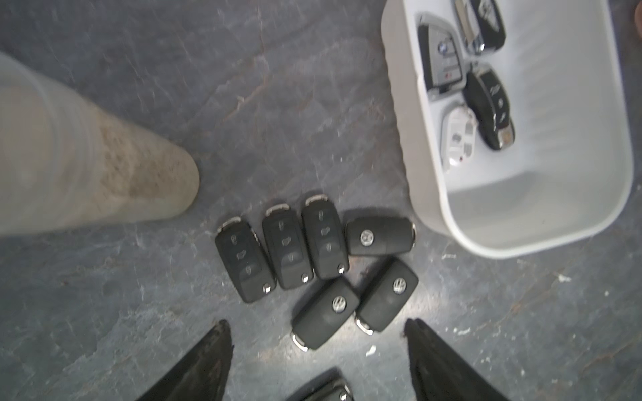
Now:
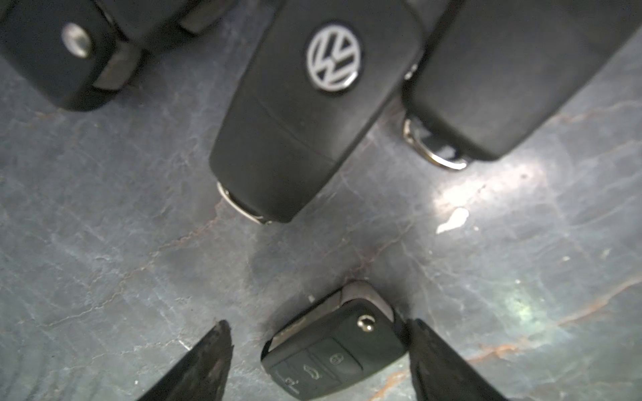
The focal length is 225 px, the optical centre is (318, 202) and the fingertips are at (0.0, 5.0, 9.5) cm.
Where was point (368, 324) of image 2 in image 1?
[344, 399]
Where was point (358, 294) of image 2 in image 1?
[338, 383]
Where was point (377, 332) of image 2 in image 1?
out of view
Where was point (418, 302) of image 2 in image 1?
[359, 390]
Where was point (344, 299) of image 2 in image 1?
[333, 386]
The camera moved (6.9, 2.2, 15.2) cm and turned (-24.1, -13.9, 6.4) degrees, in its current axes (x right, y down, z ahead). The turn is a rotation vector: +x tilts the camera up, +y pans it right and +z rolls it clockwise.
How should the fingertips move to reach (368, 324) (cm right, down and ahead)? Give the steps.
Match in image 1: (344, 399)
Lens distortion: small, but non-square pixels can throw off triangulation
Depth by eye ≈ 8.1 cm
Right of the camera ≈ 1.8 cm
Down from the camera ≈ 4.1 cm
Offset = (right, down, depth) - fingertips = (1.8, 4.1, 8.1) - (0.0, 5.0, 9.5) = (1.8, -0.9, -1.4) cm
Would the fingertips close on that exact spot? maybe
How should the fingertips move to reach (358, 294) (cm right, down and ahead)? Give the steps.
Match in image 1: (338, 383)
Lens distortion: small
Corrected for the turn = (338, 383) rotated by (24.1, 13.9, -6.4) degrees = (399, 261)
Shift in x = 399 - 358 = 41 px
Pixels from centre = 399 - 318 = 81 px
Depth = (focal length × move right - pixels from centre × move ahead) / shift = (225 × 6.9 - 81 × 15.2) / 41 = (1552.5 - 1231.2) / 41 = 321.3 / 41 = 7.8 cm
Right of the camera ≈ 1.4 cm
Down from the camera ≈ 3.0 cm
Offset = (right, down, depth) - fingertips = (1.4, 3.0, 7.8) - (0.0, 5.0, 9.5) = (1.4, -2.0, -1.7) cm
Would the fingertips close on that exact spot? no
